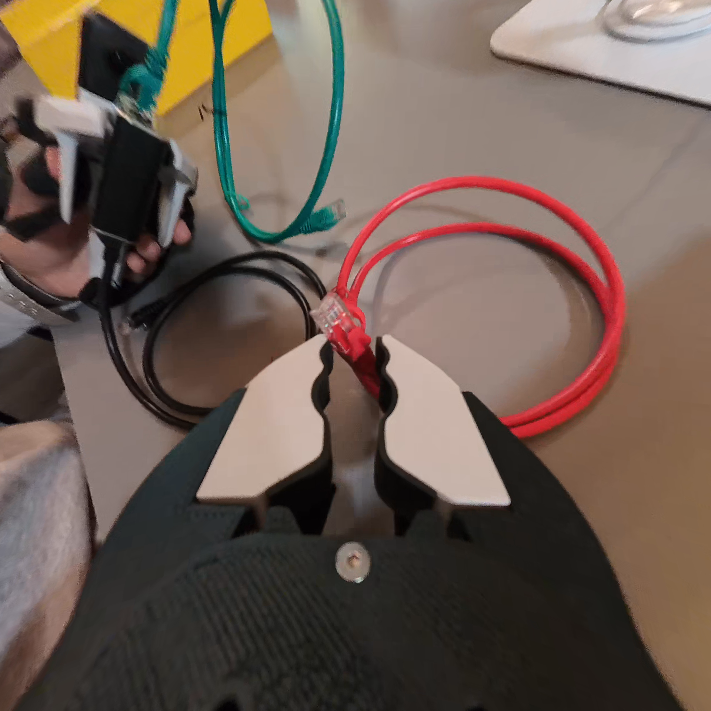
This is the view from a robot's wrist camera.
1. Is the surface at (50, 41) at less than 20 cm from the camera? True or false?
False
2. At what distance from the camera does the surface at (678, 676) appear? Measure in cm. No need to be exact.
11 cm
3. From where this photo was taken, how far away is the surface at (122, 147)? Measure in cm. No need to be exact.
14 cm
